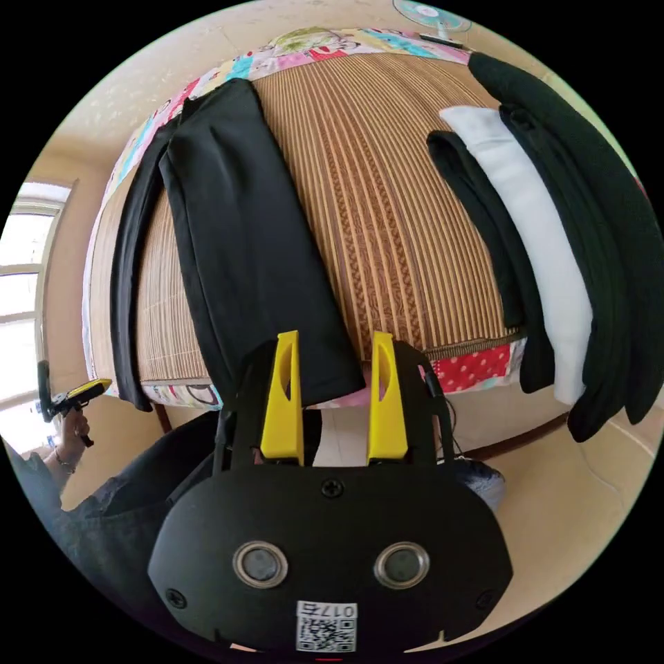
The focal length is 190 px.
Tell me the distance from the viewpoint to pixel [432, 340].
Estimated at 15.5 centimeters.
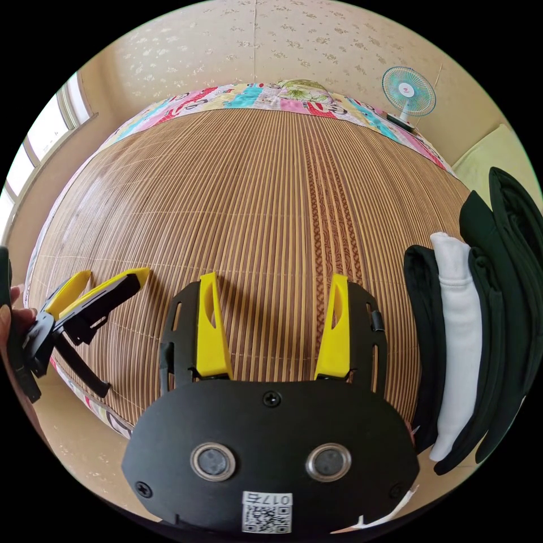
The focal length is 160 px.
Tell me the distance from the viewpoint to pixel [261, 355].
Estimated at 11.2 centimeters.
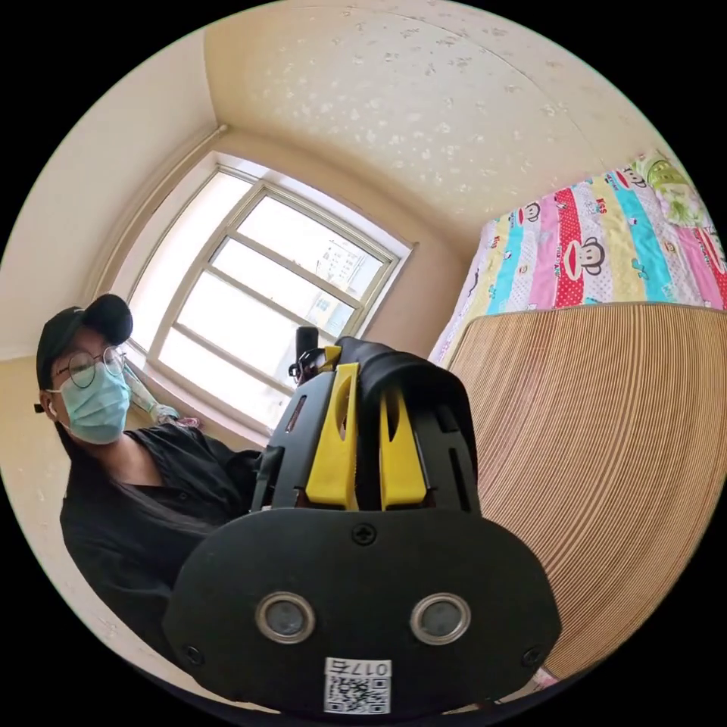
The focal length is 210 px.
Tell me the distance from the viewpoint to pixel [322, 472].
Estimated at 6.6 centimeters.
